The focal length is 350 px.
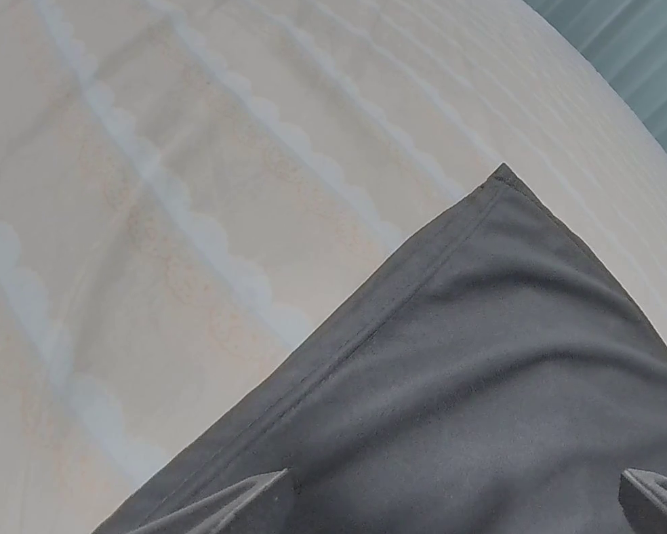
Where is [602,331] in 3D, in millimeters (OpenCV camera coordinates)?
(192, 44, 202)

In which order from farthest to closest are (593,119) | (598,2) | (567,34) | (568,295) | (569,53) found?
(567,34), (598,2), (569,53), (593,119), (568,295)

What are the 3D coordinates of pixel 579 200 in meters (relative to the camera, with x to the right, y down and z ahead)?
(0.248, -0.077, 0.305)

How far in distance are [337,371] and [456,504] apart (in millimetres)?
77

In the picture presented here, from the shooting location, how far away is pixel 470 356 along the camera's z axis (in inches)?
6.34

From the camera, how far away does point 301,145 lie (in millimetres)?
210

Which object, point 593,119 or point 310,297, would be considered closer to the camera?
point 310,297

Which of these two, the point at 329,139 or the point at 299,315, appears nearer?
the point at 299,315

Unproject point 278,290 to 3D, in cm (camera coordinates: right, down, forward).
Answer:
(-2.4, 1.0, 16.0)

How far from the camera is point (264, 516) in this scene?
0.271 feet

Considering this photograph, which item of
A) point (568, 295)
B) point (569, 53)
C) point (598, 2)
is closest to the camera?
point (568, 295)

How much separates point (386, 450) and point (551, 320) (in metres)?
0.138

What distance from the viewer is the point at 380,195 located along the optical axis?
0.686ft

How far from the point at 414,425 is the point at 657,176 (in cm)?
80.6

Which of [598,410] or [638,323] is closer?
[598,410]

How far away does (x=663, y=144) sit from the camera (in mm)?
956

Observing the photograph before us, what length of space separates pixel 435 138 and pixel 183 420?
0.245 m

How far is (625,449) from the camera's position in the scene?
15.6 cm

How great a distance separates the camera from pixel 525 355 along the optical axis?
0.171 meters

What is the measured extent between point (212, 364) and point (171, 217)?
7.0 cm

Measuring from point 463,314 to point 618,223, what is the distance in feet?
1.010

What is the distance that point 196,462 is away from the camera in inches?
4.49

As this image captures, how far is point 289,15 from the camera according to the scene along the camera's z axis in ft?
0.939
